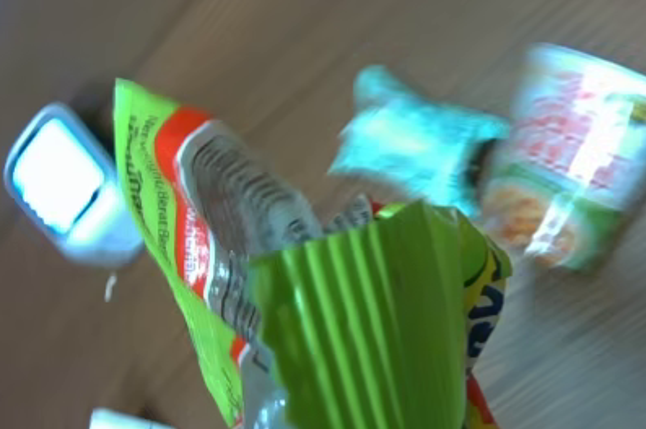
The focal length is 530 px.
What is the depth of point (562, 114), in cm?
27.5
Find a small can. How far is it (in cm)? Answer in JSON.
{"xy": [602, 119], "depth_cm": 26.8}
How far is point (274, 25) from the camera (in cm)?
46.6
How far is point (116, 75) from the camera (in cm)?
54.2
